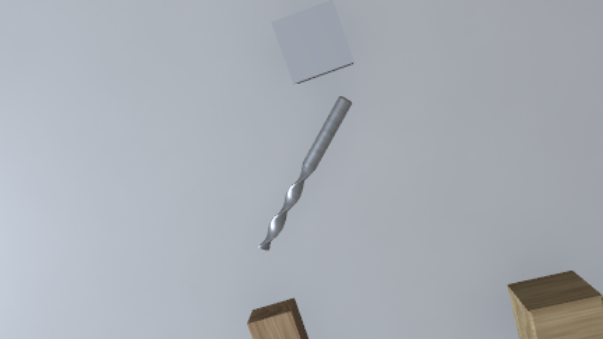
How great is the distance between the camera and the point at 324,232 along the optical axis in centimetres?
27.9

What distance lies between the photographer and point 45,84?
27.7 centimetres

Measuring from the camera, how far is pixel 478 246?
0.273 meters

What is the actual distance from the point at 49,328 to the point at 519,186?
0.271 metres

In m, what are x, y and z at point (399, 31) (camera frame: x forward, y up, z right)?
(0.258, 0.069, 0.050)

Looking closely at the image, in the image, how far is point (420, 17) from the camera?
0.256 metres

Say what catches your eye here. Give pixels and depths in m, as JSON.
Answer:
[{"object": "cube", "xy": [561, 322], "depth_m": 0.242}]

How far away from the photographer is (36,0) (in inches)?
10.64

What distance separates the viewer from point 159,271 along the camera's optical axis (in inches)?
11.42

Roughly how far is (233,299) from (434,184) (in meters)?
0.126

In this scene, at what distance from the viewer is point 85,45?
27.2 cm

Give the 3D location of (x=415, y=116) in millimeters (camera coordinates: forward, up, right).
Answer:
(265, 27, 59)

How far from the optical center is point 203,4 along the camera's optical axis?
26.4 centimetres
